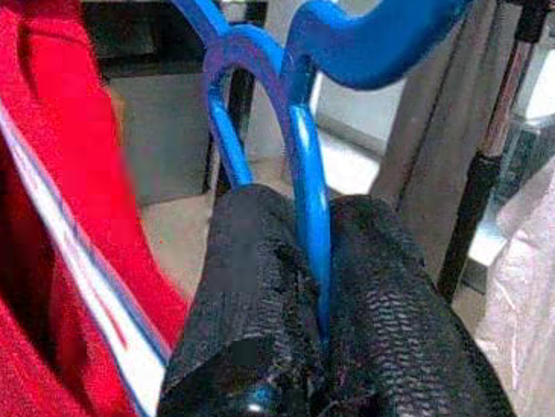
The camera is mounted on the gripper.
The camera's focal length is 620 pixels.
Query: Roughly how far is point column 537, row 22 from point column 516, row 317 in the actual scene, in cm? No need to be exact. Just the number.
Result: 31
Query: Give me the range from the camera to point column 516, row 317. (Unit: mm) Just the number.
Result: 673
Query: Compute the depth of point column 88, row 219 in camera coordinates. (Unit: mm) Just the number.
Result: 141
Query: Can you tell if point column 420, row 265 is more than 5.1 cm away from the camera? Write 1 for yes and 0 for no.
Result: 1
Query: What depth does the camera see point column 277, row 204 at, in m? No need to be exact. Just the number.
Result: 0.09
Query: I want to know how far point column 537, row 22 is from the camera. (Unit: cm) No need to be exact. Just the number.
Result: 58
